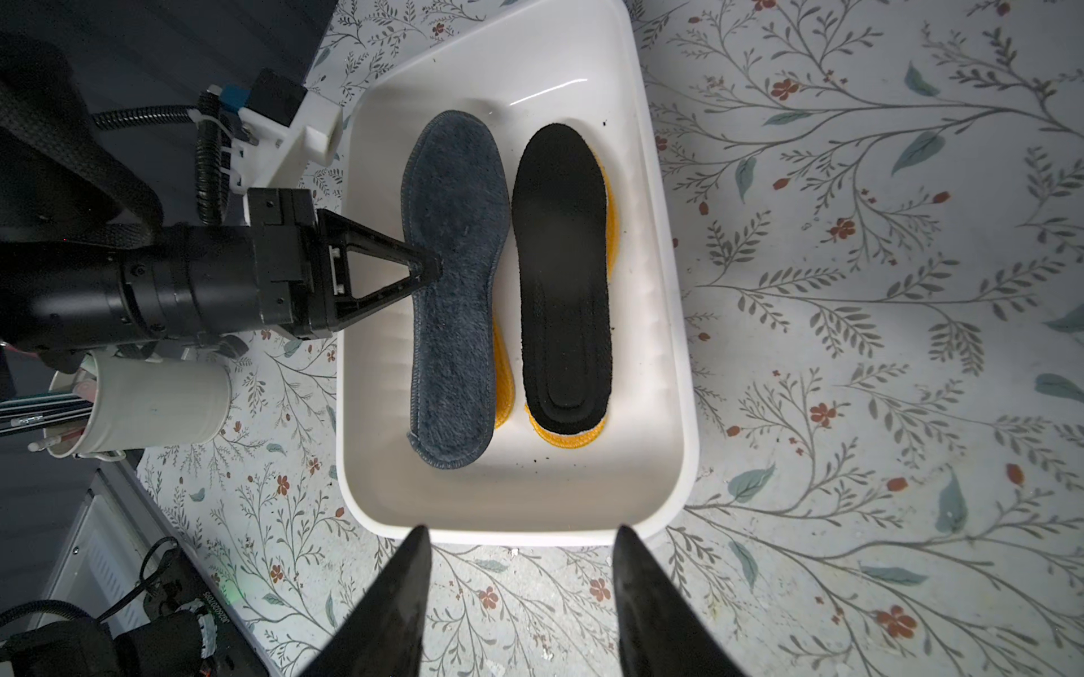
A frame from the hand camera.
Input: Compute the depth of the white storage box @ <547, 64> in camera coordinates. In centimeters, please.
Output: 30.0
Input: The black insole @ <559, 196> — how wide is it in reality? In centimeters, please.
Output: 6.5
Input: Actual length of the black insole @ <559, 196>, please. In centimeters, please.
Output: 22.9
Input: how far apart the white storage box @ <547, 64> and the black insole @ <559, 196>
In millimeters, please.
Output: 98
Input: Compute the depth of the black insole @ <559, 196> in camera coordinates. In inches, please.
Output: 11.8
